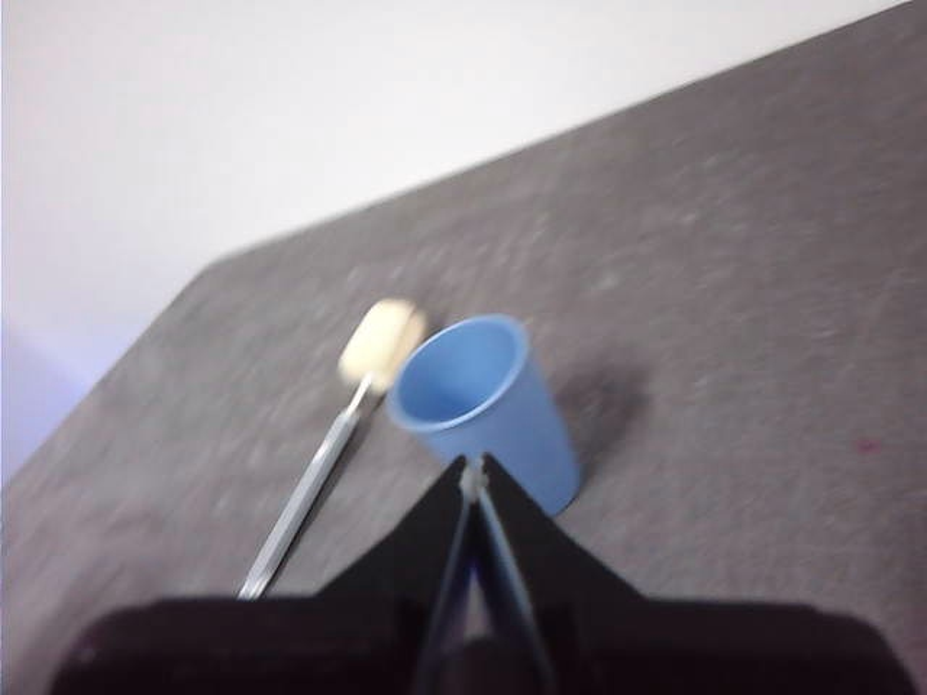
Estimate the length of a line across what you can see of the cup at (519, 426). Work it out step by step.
Actual size ≈ 12.1 cm
Edges: (423, 343), (580, 478)
Apparent size = √((580 - 423)² + (478 - 343)²) = 207 px
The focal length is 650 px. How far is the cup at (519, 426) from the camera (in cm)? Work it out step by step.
Depth = focal length · actual size / apparent size = 650 · 12.1 / 207 = 38.0 cm
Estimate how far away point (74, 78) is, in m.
0.90
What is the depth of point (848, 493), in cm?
30.8
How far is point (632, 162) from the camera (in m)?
0.64
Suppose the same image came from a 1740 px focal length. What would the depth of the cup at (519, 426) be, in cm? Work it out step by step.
Depth = focal length · actual size / apparent size = 1740 · 12.1 / 207 = 101.7 cm
